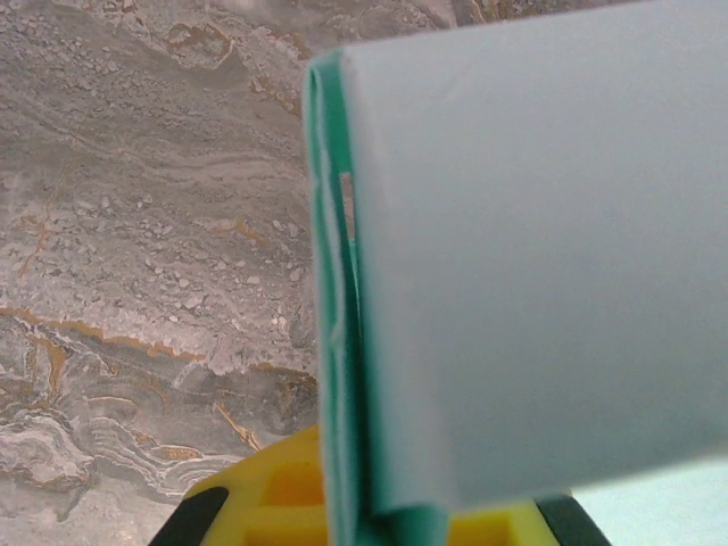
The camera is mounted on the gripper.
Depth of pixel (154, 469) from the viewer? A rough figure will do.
16 cm
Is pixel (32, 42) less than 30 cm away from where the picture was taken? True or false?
True
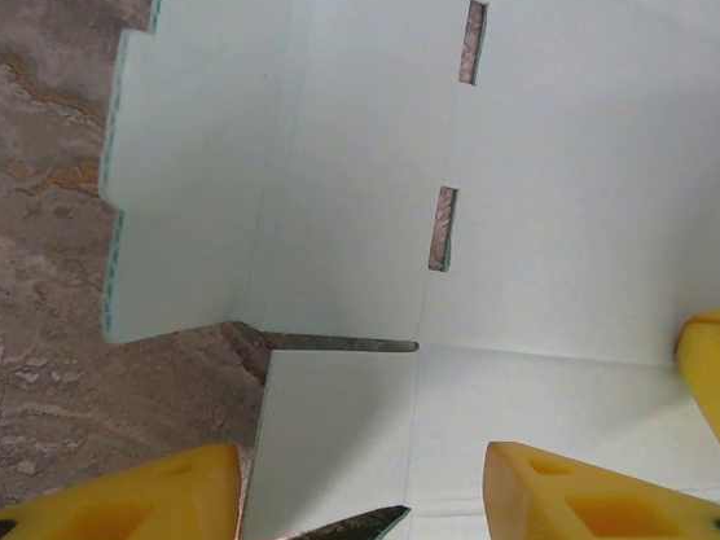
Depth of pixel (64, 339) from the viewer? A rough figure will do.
9 cm
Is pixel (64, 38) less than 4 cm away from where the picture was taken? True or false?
False
